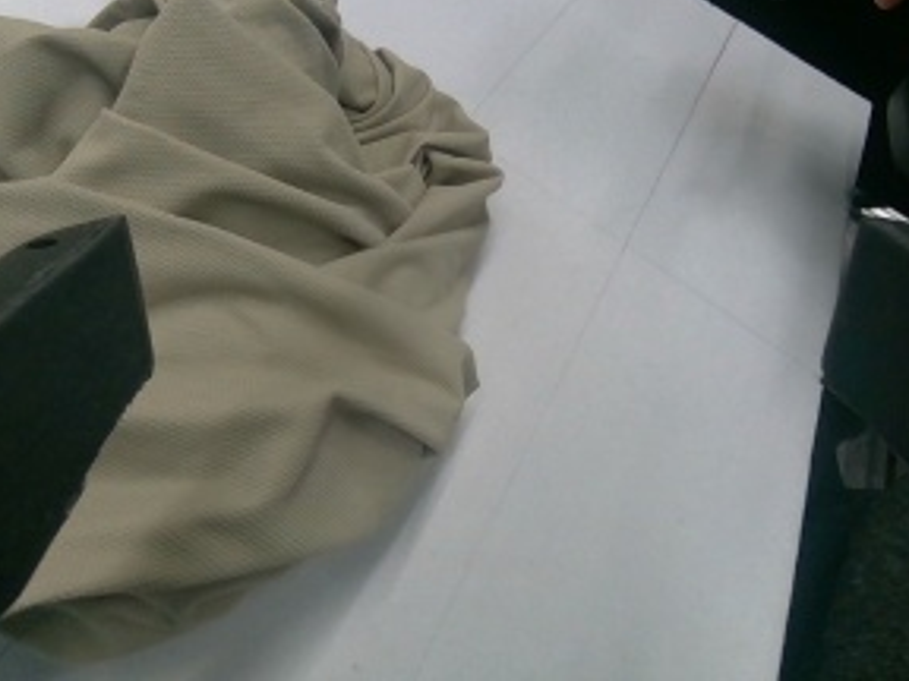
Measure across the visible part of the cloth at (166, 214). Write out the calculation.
Physical span ≈ 14.4 cm
Edge pixels: (82, 30), (319, 549)
Span in pixels = √((319 - 82)² + (549 - 30)²) = 571 px
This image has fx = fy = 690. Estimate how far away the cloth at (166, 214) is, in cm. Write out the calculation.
Distance = focal length · physical span / span in pixels = 690 · 14.4 / 571 = 17.4 cm
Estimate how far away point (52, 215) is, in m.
0.155
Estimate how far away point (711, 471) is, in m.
0.261
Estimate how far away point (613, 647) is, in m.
0.213
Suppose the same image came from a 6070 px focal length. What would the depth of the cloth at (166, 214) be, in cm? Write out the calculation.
Distance = focal length · physical span / span in pixels = 6070 · 14.4 / 571 = 153.1 cm
